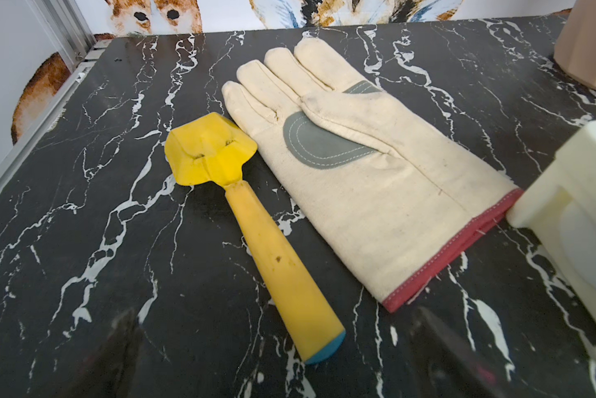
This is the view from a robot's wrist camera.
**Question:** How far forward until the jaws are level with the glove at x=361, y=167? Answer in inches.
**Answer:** 5.0

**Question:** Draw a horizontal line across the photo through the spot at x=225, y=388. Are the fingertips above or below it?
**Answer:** above

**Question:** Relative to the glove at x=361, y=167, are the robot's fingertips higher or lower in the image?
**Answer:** lower

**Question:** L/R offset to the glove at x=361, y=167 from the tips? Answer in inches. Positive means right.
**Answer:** +2.5

